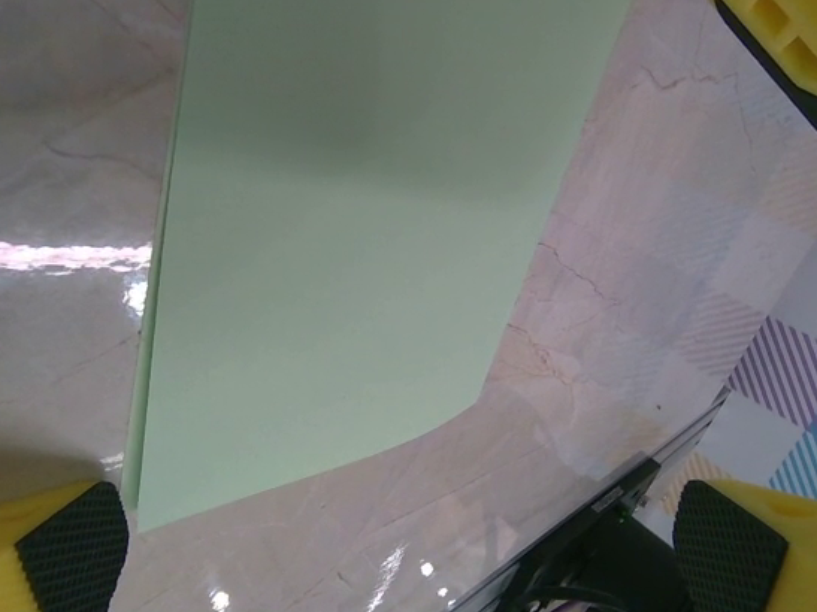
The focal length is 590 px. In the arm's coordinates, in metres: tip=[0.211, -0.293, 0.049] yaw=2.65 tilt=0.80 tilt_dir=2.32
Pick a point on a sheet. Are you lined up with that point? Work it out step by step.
Sheet: at (372, 199)
Where the gripper would land, going straight down: (277, 397)
Gap right in the image ≈ 0.025 m
Gap up in the image ≈ 0.034 m
Image right, in the arm's axes = (cos(yaw), sin(yaw)) = (cos(2.65), sin(2.65)) = (-0.882, 0.472)
Image up, in the arm's axes = (-sin(yaw), cos(yaw)) = (-0.472, -0.882)
Move = gap right · image right + gap up · image up = 0.025 · (-0.882, 0.472) + 0.034 · (-0.472, -0.882) = (-0.038, -0.018) m
Target = tip + move = (0.211, -0.293) + (-0.038, -0.018) = (0.173, -0.311) m
Distance to move = √((-0.038)² + (-0.018)²) = 0.042 m
Lined up (within 0.02 m)? 0.042 ≥ 0.02, so no
